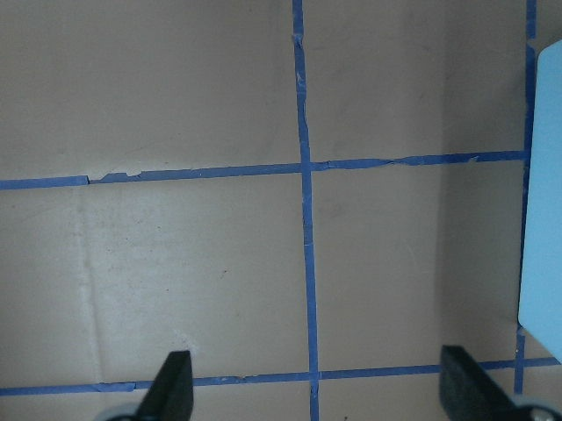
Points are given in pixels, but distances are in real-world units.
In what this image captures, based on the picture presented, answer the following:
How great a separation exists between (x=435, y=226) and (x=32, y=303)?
455 millimetres

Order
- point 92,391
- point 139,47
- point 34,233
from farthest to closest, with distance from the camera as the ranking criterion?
point 92,391, point 34,233, point 139,47

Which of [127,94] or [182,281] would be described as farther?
[182,281]

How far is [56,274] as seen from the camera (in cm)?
45.0

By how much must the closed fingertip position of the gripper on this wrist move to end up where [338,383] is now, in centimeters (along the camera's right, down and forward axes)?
(5.3, 14.3, 31.3)

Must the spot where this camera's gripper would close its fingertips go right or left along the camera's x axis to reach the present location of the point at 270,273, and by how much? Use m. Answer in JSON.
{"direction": "left", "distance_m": 0.025}

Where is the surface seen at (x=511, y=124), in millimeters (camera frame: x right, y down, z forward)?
(241, -91, 429)

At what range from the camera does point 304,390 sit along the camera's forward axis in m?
0.474

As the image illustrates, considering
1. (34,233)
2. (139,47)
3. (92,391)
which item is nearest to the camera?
(139,47)

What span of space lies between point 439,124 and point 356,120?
8.8cm

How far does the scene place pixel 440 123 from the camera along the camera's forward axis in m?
0.428

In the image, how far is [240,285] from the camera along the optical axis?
45.4 centimetres

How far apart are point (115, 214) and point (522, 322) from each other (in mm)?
459

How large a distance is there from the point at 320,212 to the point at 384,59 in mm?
171

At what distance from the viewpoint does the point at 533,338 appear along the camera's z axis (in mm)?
465

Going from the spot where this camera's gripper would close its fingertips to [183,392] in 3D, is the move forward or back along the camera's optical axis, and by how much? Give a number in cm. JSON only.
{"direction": "back", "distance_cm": 2.5}

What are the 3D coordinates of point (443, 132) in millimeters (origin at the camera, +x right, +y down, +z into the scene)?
(168, -82, 430)

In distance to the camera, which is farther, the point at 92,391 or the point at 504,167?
the point at 92,391

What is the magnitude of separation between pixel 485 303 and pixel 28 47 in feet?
1.831

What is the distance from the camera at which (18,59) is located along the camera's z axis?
414mm

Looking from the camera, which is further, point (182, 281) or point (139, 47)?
point (182, 281)

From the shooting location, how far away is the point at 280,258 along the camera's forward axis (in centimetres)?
44.9

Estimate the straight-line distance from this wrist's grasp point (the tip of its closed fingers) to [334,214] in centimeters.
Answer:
29.0

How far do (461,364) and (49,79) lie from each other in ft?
1.484

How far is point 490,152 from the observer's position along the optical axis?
433mm

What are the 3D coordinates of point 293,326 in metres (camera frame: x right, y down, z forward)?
(0.012, 0.131, 0.462)

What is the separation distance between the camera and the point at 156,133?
42.7cm
